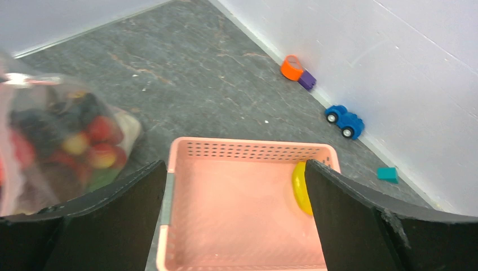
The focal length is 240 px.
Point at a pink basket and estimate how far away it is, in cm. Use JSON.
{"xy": [236, 226], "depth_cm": 44.1}
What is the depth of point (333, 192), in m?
0.105
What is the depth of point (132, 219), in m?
0.100
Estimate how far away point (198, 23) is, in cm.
67.5
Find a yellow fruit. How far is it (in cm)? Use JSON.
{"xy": [299, 186], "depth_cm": 44.8}
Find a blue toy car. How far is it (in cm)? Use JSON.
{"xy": [349, 122], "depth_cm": 55.4}
